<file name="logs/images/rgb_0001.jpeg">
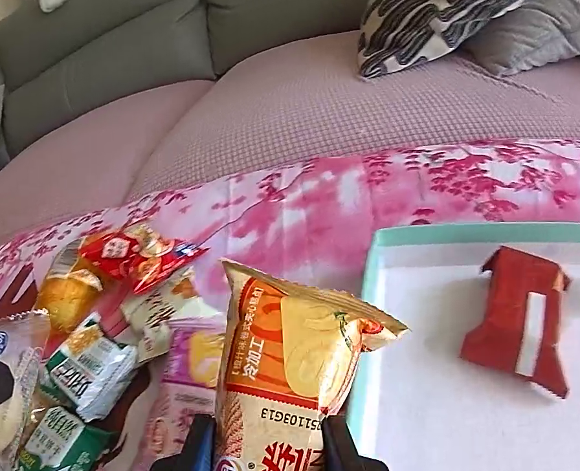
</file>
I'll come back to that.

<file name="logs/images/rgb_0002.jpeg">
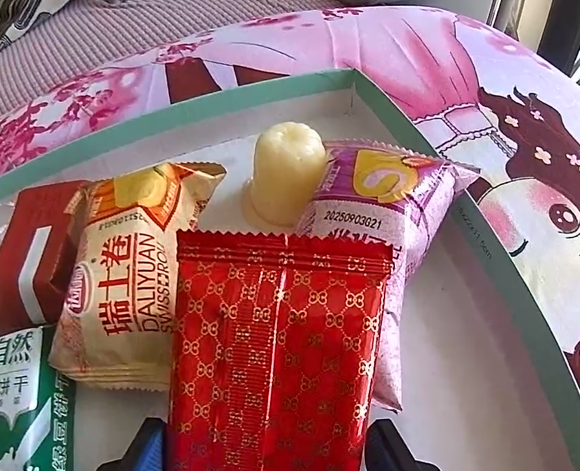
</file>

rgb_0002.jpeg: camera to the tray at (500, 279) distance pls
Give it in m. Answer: Maybe 0.135 m.
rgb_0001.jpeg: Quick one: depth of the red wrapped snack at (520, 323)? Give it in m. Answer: It's about 0.164 m away.
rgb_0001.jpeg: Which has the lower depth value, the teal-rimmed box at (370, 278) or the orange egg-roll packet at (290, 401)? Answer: Should be the orange egg-roll packet.
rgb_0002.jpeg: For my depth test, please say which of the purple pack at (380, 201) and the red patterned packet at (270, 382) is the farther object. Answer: The farther one is the purple pack.
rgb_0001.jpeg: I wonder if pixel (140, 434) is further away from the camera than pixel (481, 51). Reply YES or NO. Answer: NO.
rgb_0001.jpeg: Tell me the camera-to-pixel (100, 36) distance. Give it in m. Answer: Somewhere near 0.930 m.
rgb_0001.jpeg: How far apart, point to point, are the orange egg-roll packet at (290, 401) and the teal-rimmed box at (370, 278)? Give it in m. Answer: Estimated: 0.122 m.
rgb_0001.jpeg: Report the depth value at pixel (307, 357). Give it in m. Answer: Depth: 0.108 m.
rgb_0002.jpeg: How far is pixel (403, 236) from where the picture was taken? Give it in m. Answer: Around 0.118 m.
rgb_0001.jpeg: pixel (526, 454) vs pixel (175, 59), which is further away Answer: Pixel (175, 59) is further.
